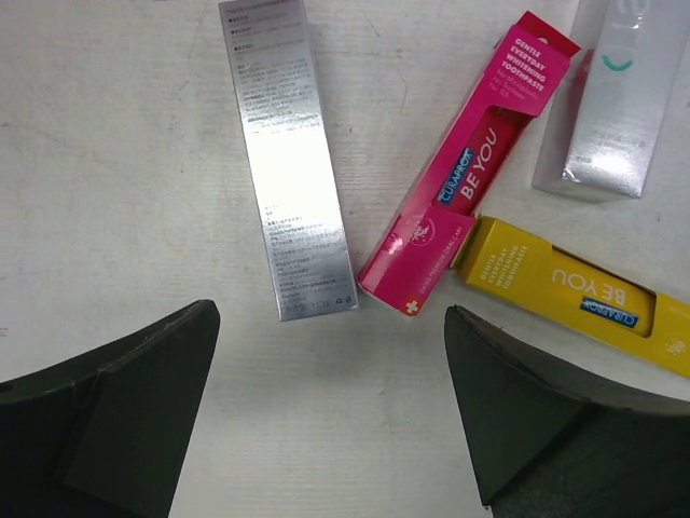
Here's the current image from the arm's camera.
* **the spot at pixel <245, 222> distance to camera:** 10.3in.
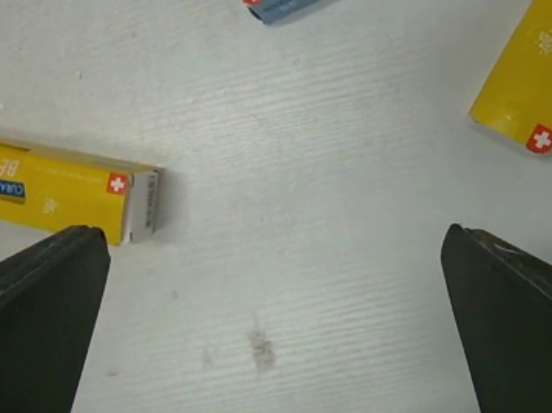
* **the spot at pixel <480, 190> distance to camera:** 11.3in.
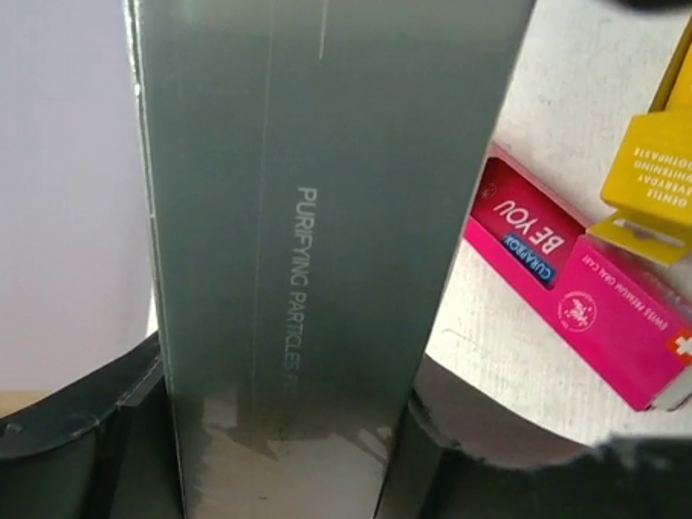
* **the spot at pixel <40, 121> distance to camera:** 23.3in.
